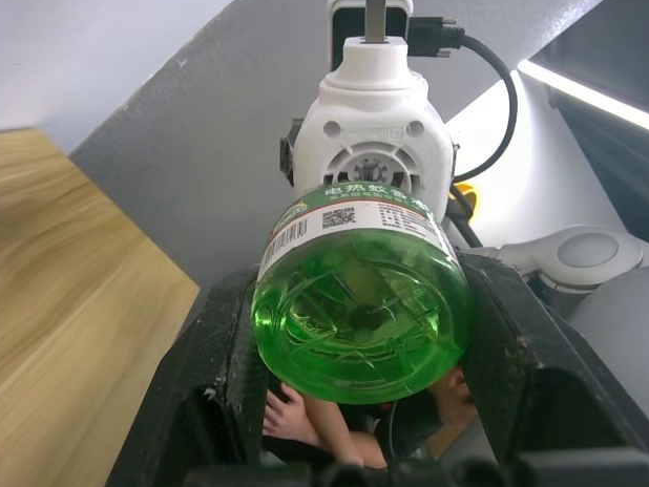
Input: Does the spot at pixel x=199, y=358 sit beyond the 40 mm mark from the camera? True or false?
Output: true
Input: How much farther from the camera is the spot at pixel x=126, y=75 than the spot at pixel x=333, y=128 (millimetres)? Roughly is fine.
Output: 416
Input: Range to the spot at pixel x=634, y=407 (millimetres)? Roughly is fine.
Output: 56
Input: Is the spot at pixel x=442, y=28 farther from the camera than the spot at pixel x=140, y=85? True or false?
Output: false
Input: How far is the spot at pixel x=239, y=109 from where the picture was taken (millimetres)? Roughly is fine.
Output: 660
